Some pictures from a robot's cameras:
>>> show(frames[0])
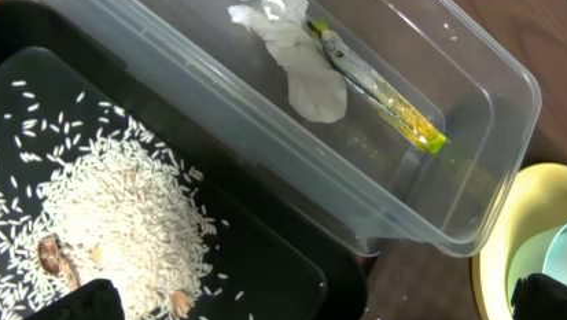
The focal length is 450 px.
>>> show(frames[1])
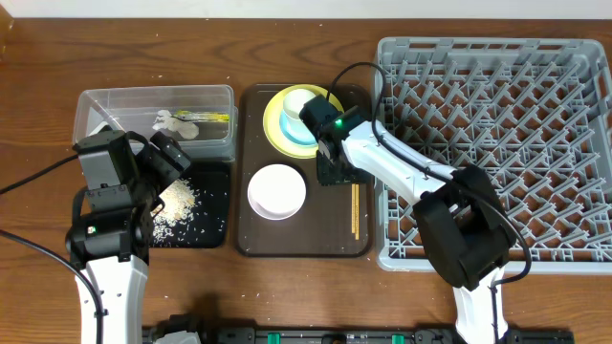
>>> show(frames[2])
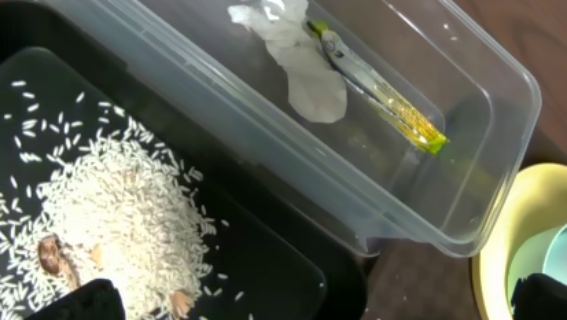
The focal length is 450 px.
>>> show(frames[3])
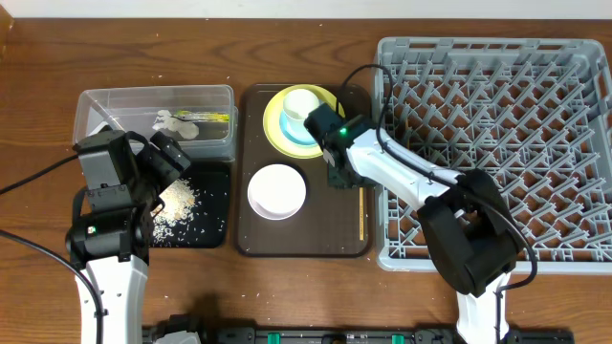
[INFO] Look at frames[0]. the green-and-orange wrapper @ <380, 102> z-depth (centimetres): 30.8
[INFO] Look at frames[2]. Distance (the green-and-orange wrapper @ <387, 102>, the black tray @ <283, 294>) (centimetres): 14.9
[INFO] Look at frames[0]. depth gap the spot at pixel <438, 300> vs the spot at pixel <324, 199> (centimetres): 4.5
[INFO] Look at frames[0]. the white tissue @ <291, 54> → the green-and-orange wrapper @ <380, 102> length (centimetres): 7.1
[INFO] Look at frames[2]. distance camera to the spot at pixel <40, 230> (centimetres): 25.9
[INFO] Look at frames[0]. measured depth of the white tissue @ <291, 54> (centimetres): 29.5
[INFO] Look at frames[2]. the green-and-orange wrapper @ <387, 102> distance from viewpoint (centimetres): 30.8
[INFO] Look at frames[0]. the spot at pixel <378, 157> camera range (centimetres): 33.1
